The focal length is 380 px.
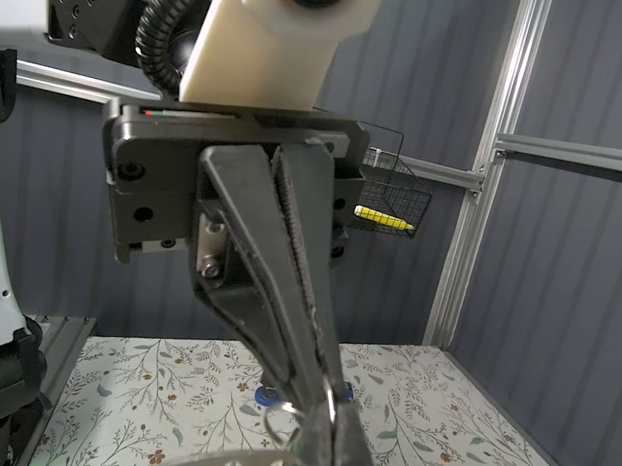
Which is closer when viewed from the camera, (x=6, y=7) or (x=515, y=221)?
(x=6, y=7)

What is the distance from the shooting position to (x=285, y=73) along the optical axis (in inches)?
5.64

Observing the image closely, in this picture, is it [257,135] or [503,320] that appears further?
[503,320]

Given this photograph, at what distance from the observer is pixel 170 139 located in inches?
4.80

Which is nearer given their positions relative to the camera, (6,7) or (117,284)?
(6,7)

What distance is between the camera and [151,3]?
0.182 m

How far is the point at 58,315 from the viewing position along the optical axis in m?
0.705

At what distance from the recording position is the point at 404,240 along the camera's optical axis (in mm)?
837

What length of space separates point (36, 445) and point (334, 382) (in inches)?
20.42

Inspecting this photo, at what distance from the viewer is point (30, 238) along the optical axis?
0.659 meters

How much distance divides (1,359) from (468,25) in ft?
2.842

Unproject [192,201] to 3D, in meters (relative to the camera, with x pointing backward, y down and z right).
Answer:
(-0.143, -0.011, -0.044)

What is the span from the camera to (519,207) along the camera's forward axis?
753 millimetres

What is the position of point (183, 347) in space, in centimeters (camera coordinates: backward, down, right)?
(-68.9, 18.4, -21.9)

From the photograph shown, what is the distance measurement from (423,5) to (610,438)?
2.461 feet

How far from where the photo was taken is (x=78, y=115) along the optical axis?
0.626 m

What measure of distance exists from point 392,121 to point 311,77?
0.643m

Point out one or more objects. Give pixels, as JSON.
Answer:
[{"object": "keyring", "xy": [281, 425]}]
